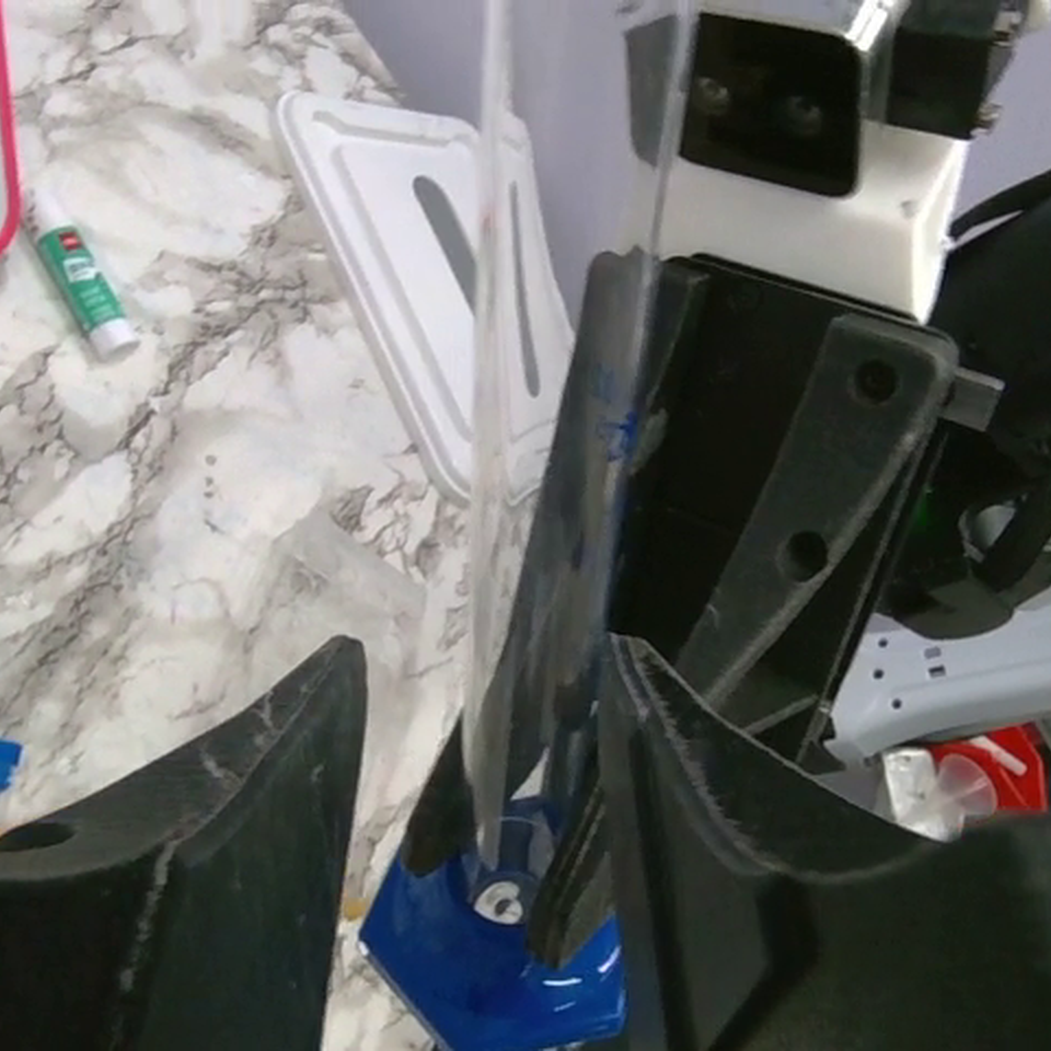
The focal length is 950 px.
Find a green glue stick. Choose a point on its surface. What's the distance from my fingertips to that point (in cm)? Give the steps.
Where the fingertips would meet: pixel (485, 657), depth ≈ 14.9 cm
Green glue stick: pixel (68, 261), depth ≈ 42.9 cm
Ahead = object depth - fingertip depth = 42.9 - 14.9 = 28.0 cm
Right of the fingertips ≈ -20.4 cm
Down from the fingertips ≈ -14.4 cm
Total distance = √(ahead² + right² + down²) = √(28.0² + (-20.4)² + (-14.4)²) = 37.5 cm
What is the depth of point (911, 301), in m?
0.180
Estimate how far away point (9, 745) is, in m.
0.346
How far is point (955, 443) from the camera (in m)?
0.286
